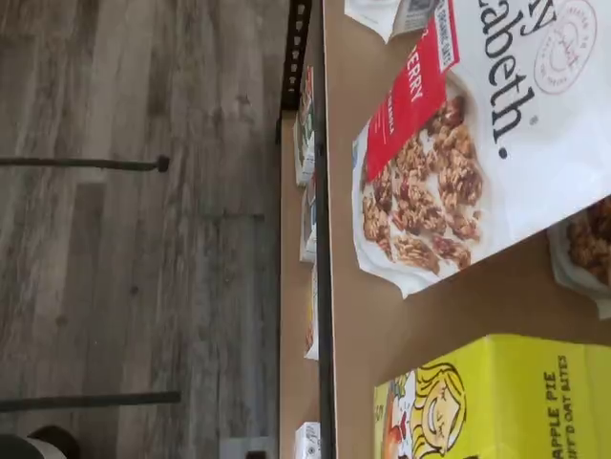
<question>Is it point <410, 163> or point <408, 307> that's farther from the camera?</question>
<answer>point <408, 307></answer>
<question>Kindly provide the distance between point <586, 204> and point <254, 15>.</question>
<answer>1283 millimeters</answer>
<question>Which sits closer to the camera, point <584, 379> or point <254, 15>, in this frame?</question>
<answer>point <584, 379></answer>
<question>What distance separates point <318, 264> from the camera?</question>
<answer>420 millimeters</answer>
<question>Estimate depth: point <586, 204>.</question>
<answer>205 millimeters</answer>
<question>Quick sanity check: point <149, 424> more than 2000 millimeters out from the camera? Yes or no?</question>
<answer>no</answer>
